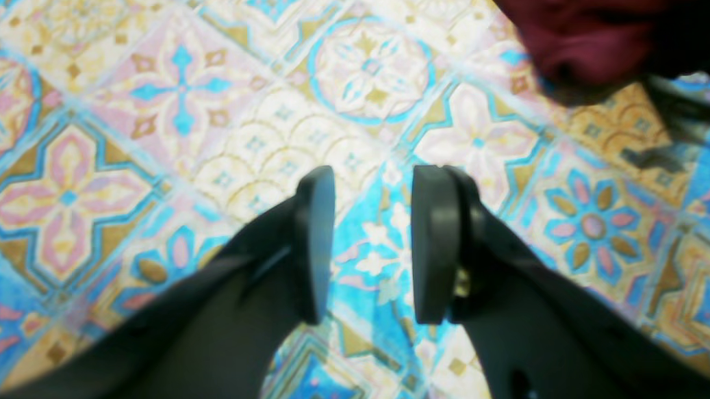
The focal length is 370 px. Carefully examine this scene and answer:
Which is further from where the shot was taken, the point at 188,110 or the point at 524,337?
the point at 188,110

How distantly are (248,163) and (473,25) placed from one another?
0.18 metres

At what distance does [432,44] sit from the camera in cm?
26.0

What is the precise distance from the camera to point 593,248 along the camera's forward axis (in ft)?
0.71

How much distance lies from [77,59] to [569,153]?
32.1 centimetres

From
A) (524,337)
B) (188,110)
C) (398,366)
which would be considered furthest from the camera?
(188,110)

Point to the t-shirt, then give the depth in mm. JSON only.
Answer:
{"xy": [590, 24], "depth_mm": 239}

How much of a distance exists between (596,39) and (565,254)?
0.14 meters

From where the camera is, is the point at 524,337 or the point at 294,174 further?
the point at 294,174

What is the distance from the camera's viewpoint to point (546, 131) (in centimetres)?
24.0

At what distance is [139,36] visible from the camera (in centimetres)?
25.8

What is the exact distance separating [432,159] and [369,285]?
87mm

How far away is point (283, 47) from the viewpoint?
25.7cm

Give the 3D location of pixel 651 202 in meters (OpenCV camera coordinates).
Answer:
(0.192, 0.002, 0.225)

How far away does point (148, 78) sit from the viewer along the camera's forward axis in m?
0.25

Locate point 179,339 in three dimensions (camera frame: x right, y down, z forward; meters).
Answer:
(-0.028, 0.022, 0.060)

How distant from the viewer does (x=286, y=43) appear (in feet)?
0.85

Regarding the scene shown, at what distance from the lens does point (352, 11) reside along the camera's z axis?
0.27m
